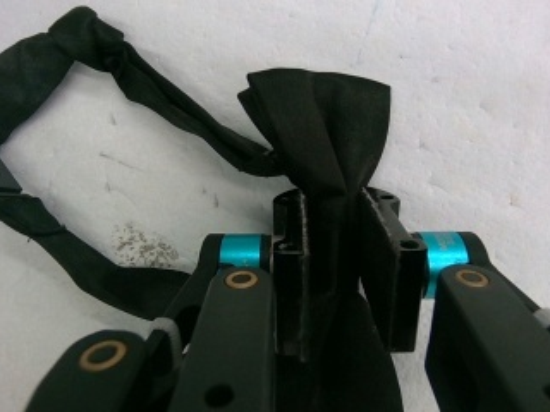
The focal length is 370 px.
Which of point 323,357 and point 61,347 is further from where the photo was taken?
point 61,347

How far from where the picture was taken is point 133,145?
0.392ft

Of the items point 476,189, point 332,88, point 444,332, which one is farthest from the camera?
point 476,189

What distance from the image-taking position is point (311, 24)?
119 mm

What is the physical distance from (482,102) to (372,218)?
6.2 centimetres

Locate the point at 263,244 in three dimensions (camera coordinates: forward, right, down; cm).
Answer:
(8.5, -0.2, 0.9)

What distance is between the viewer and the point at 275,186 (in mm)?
115

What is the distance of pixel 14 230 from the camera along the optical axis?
0.360 feet

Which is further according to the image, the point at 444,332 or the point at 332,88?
the point at 332,88

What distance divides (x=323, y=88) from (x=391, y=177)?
0.039m

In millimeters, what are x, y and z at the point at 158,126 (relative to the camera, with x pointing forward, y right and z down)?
(119, -36, -25)

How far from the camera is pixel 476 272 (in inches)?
2.74

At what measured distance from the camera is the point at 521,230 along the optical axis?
109 millimetres

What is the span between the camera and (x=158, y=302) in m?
0.093

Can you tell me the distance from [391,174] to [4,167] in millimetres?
119

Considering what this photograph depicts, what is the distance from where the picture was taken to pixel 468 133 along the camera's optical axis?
0.113 metres

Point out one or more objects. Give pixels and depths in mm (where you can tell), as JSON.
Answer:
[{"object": "strap", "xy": [23, 146], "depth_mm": 122}, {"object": "black bow tie", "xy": [320, 129]}]
